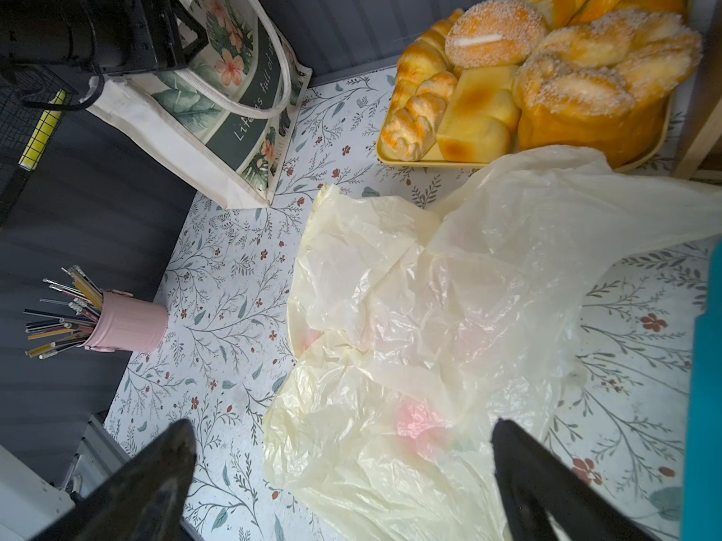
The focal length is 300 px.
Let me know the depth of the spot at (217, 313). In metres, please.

0.519 m

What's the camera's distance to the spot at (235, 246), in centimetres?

55.1 cm

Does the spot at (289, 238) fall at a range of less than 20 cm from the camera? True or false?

false

